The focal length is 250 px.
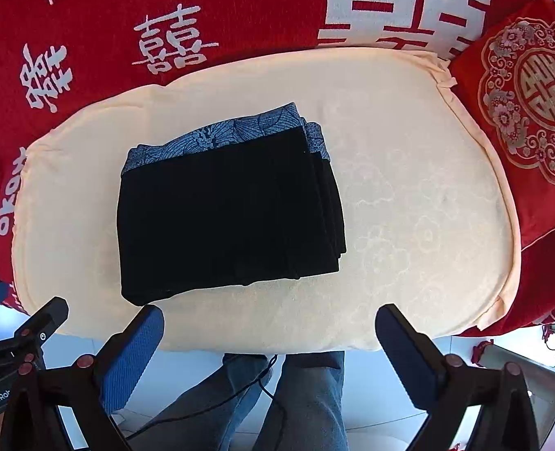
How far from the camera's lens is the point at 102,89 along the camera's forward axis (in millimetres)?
406

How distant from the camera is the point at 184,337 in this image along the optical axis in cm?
34.2

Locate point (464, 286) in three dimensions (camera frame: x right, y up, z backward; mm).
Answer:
(285, -89, -298)

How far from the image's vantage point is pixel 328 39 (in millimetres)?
364

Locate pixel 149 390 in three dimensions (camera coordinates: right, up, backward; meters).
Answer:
(-0.547, -0.709, -0.811)

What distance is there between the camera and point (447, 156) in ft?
1.09

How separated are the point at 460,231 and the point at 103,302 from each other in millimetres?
600

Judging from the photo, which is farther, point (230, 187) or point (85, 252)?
point (85, 252)

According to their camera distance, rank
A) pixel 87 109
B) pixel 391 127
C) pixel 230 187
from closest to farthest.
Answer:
pixel 230 187 → pixel 391 127 → pixel 87 109

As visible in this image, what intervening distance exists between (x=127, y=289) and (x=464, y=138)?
58.8cm

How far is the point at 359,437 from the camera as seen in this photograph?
28.38 inches

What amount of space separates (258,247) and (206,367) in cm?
79.5

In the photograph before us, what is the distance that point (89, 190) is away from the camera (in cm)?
39.6

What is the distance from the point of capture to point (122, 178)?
30.1 centimetres

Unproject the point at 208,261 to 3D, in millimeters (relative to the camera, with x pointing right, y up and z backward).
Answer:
(-74, -39, -266)

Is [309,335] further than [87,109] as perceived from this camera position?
No

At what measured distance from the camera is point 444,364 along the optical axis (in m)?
0.06

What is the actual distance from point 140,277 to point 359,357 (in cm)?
81.0

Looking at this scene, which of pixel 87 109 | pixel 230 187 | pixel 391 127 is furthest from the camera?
pixel 87 109

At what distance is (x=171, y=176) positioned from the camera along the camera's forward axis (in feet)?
0.95

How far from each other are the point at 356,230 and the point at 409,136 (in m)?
0.18

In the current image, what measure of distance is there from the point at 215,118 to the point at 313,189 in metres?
0.24

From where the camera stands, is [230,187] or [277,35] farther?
[277,35]
